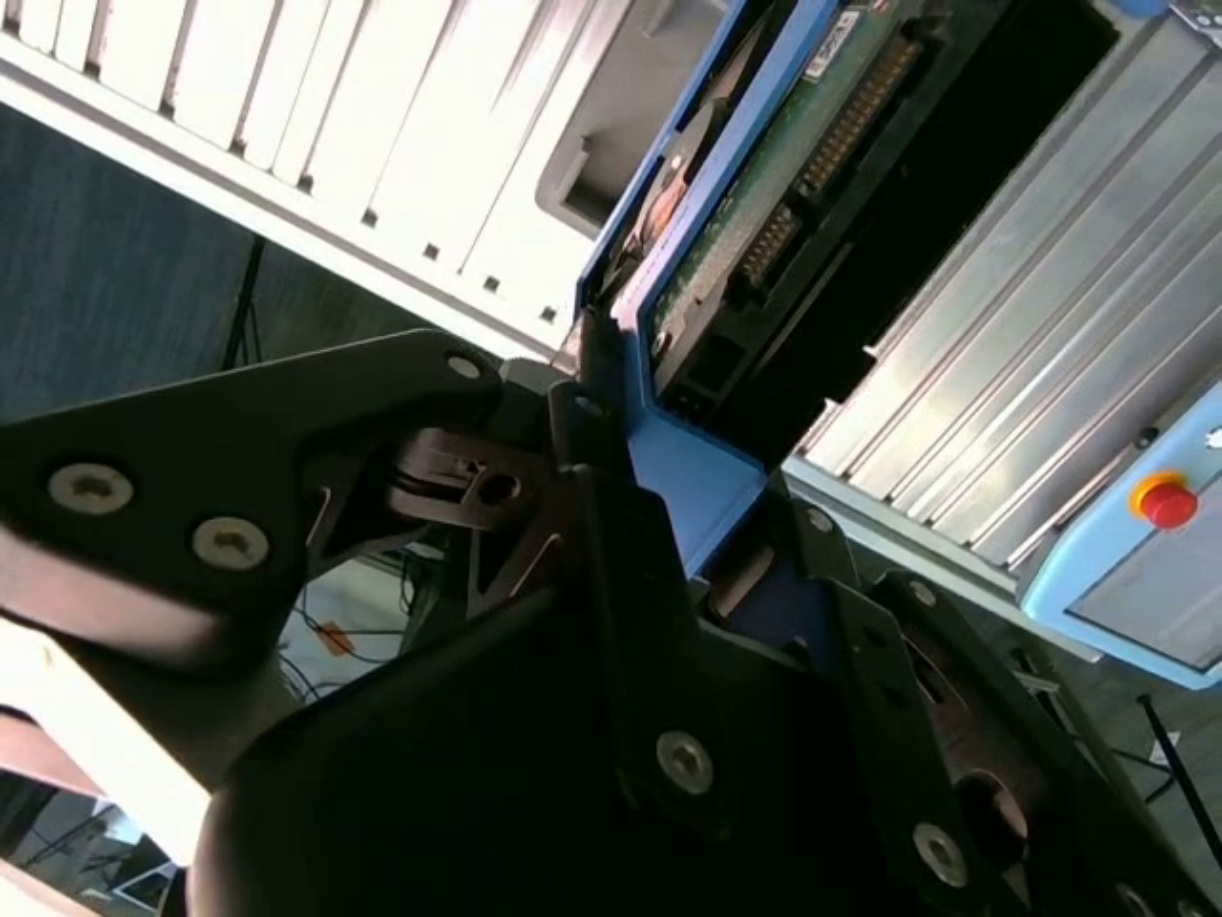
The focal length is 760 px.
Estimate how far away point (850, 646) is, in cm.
9.4
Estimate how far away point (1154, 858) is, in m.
0.091
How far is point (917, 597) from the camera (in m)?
0.120
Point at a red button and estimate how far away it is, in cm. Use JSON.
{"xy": [1161, 501], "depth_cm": 47.5}
